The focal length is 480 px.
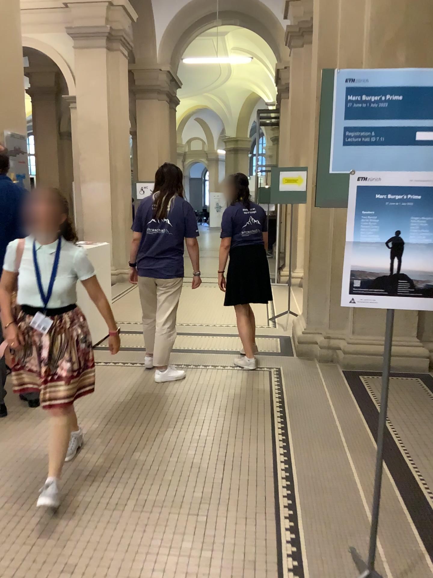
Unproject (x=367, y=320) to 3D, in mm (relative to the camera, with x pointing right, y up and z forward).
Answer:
(1337, -334, 4230)

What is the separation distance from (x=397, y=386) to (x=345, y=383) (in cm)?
39

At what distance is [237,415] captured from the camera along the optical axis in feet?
10.6

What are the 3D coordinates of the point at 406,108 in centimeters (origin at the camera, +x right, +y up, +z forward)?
(56, 51, 142)

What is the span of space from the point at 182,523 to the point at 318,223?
302 centimetres

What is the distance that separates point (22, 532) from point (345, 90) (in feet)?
7.05

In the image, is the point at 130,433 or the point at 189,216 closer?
the point at 130,433

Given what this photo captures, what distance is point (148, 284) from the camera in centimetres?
367

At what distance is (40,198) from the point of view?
2.23 m

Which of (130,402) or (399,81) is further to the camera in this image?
(130,402)

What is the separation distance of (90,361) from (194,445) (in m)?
0.84

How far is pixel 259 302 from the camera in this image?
4113mm

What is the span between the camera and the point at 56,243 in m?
2.36

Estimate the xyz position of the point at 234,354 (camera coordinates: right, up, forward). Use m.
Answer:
(0.18, -0.67, 4.49)

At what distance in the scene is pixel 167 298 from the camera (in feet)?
12.5

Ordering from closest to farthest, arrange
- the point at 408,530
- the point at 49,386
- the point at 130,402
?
the point at 408,530
the point at 49,386
the point at 130,402

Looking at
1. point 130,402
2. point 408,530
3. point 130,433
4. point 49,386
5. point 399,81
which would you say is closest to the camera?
point 399,81

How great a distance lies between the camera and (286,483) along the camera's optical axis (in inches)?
97.6

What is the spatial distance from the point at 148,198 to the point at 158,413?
1.59 meters

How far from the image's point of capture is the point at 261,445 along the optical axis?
285 centimetres

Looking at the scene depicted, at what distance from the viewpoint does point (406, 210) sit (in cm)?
149

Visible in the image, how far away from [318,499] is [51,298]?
1.62 meters

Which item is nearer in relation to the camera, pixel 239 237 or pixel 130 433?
pixel 130 433
